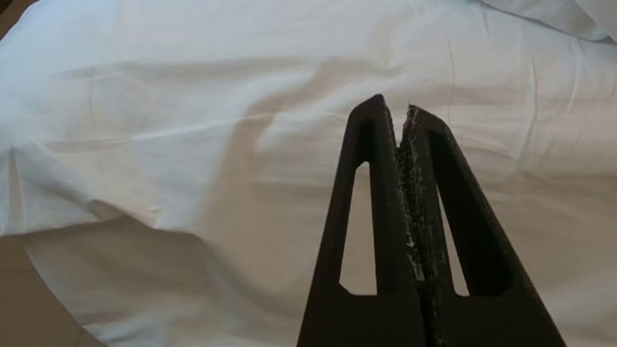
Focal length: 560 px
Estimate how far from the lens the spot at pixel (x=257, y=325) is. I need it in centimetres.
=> 47.0
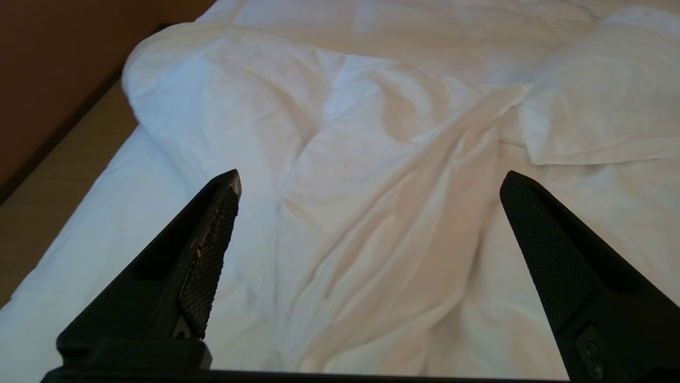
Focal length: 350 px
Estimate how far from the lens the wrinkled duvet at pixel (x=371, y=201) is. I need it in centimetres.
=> 34.6
